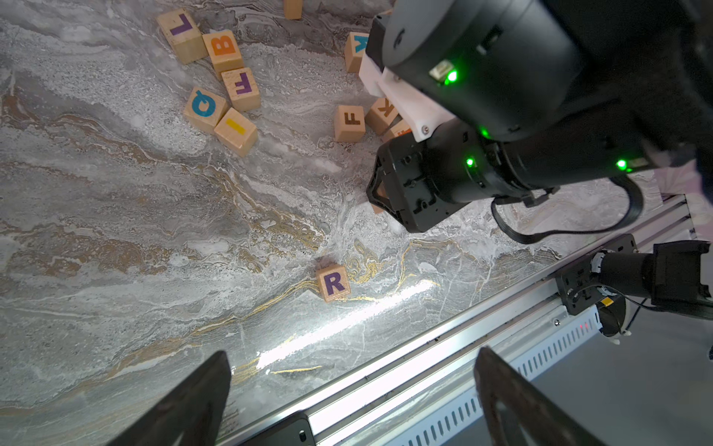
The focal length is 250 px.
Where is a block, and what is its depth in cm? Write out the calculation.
Position in the image: (176, 23)
Endpoints: (169, 43), (197, 27)
Size in pixels = √((197 − 169)² + (43 − 27)²) = 32 px
Real size ≈ 3.0 cm
Depth = focal length × real size / size in pixels = 250 × 3.0 / 32 = 23.4 cm
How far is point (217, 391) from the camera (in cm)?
8.6
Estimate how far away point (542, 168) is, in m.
0.13
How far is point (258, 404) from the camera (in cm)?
26.3
